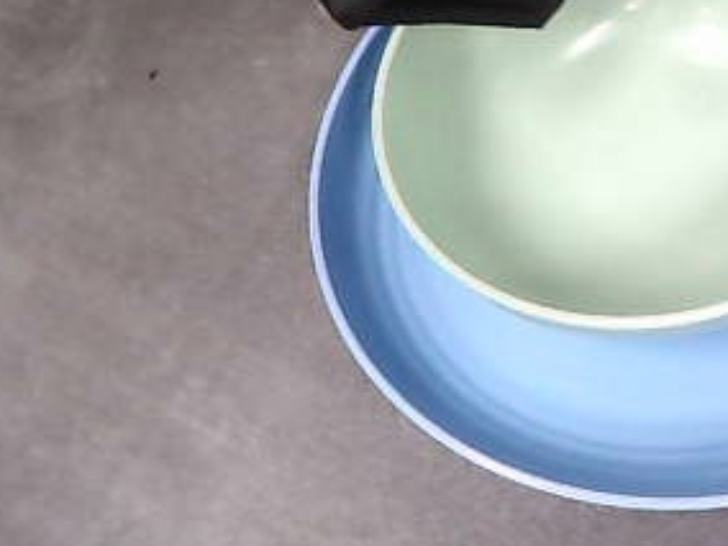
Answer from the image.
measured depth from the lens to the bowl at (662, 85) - 37.5cm
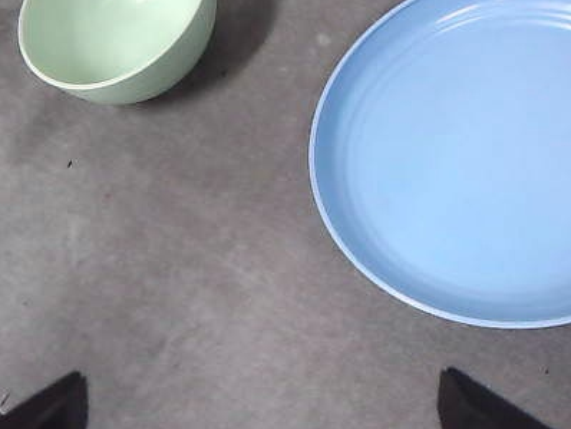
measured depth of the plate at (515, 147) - 35.1cm
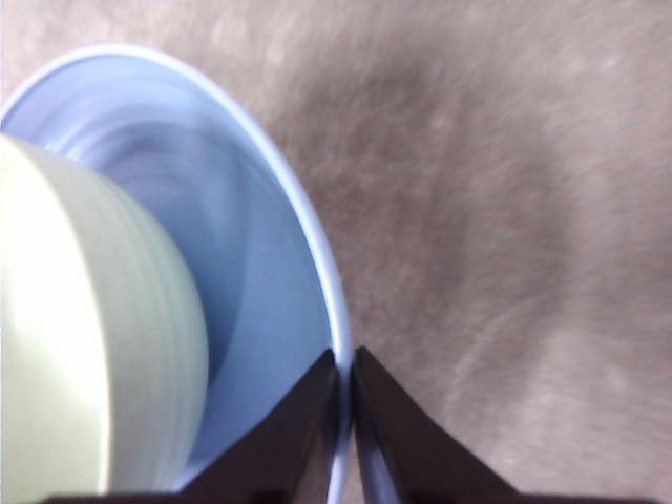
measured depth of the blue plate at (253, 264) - 14.5cm
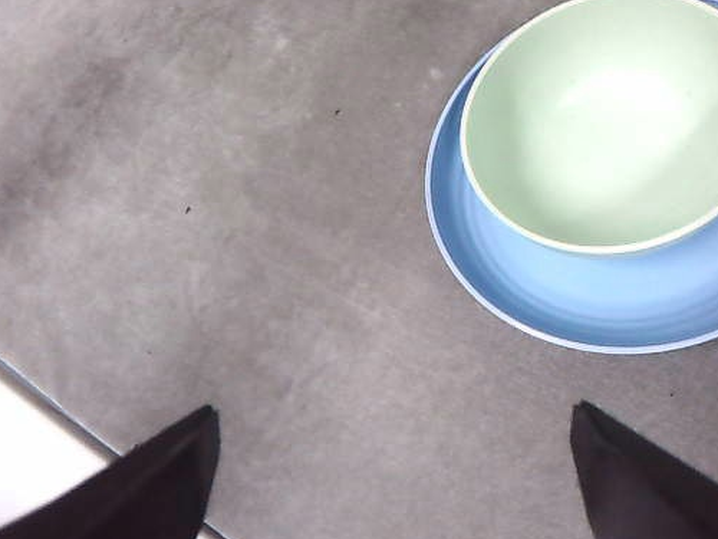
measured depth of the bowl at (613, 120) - 35.6cm
